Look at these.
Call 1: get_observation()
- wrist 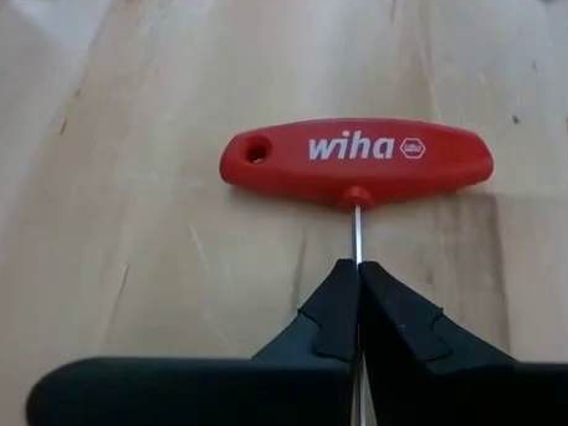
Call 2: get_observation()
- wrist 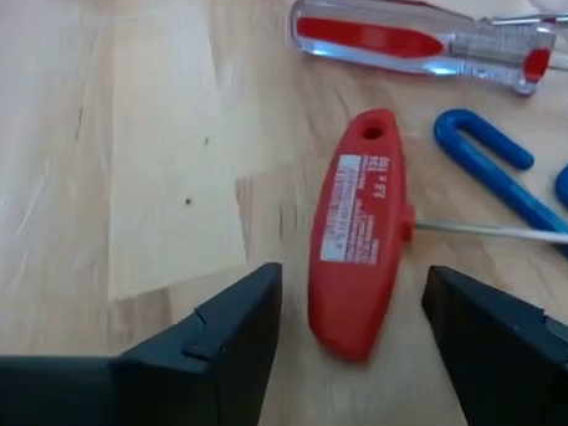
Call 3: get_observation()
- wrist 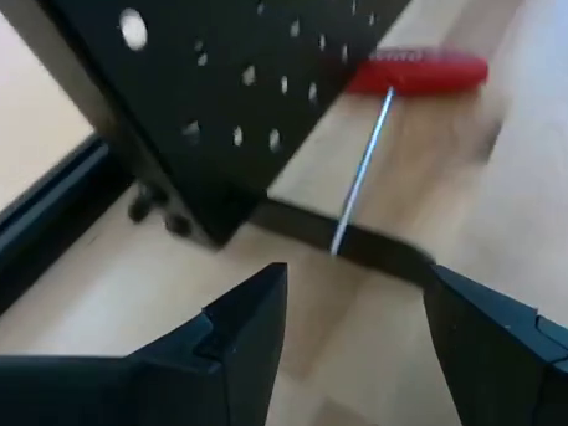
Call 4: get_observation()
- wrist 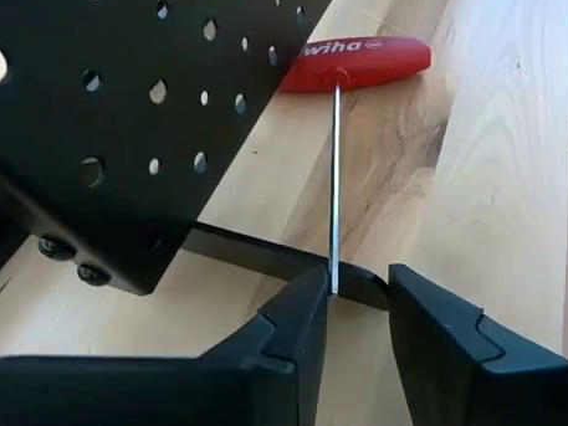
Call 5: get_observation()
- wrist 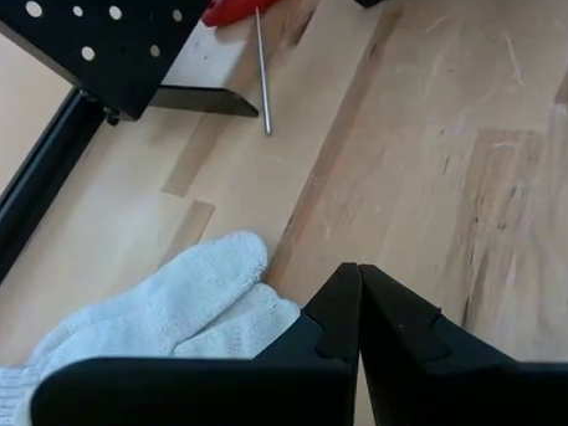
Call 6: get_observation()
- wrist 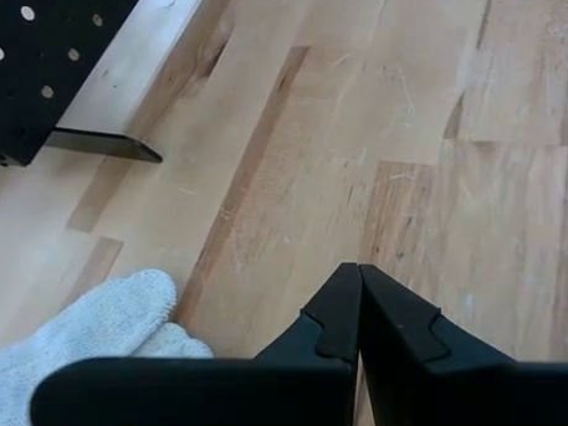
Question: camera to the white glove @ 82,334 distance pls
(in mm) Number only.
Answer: 167

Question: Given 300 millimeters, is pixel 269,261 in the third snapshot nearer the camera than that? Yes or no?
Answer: yes

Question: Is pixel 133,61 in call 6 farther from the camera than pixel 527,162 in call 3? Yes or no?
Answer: yes

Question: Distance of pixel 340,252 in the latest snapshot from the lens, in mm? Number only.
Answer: 150

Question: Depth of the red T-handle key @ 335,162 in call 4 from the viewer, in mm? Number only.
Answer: 163

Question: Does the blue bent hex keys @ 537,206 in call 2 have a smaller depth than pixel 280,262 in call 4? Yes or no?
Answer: yes

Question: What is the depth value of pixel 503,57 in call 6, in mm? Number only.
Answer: 160

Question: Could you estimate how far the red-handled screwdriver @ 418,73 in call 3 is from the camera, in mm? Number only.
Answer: 181

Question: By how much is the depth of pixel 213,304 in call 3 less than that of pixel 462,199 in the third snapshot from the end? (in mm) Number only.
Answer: 60

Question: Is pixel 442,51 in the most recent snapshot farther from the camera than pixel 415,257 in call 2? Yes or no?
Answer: yes

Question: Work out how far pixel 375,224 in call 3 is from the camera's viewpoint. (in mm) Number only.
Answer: 154

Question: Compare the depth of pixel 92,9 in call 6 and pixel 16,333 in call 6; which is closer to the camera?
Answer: pixel 16,333 in call 6

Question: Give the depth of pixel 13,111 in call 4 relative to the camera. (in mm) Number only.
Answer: 77

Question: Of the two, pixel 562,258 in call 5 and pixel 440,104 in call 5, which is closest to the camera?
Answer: pixel 562,258 in call 5

